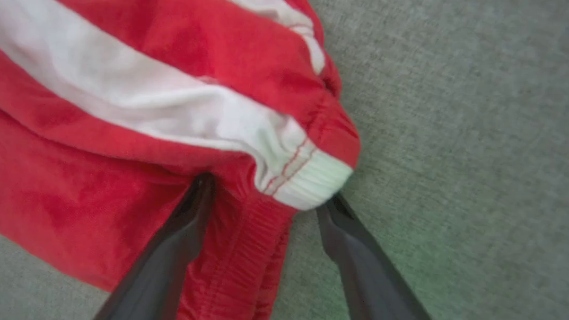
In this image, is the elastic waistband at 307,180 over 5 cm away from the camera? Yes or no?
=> Yes
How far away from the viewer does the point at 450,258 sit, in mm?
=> 98 mm
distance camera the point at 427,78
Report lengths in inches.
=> 3.6 in
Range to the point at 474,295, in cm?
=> 9.9 cm
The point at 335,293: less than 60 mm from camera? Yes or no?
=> No
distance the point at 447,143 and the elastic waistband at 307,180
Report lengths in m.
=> 0.053 m
